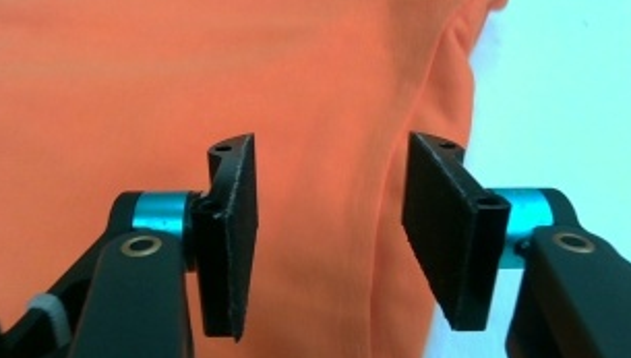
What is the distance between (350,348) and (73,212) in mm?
98

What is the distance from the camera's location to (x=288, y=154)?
0.159 meters

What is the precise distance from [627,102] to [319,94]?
12.7cm

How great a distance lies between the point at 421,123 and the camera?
0.166 meters

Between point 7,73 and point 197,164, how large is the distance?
3.70 inches

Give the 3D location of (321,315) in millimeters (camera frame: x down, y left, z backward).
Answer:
(38, -2, -123)

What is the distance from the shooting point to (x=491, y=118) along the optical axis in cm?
18.3

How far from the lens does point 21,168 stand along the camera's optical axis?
0.503 feet

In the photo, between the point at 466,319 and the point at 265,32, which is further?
the point at 265,32

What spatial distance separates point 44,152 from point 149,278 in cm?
12.2

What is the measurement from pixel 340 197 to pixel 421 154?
46mm

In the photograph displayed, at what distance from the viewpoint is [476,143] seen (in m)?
0.176

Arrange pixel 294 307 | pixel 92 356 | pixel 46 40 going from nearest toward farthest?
pixel 92 356, pixel 294 307, pixel 46 40

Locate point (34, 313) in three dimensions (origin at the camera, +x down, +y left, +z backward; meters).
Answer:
(0.020, 0.041, -0.063)

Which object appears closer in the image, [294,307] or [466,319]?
[466,319]

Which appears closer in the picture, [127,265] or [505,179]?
[127,265]

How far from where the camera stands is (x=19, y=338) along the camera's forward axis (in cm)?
5.9

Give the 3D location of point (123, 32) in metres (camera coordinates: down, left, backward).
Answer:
(-0.064, 0.084, -0.194)

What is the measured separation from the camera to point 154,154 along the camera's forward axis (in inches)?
6.27

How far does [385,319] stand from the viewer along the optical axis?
0.437ft

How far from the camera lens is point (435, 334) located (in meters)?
0.134

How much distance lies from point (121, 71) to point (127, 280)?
0.141 m

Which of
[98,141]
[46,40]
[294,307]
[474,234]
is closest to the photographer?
[474,234]
